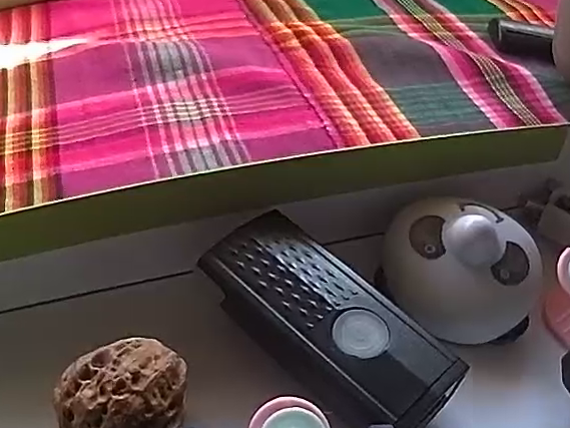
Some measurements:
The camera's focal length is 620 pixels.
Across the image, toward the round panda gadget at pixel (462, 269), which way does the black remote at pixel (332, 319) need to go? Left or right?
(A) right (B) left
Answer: (A)
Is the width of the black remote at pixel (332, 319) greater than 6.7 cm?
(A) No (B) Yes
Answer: (A)
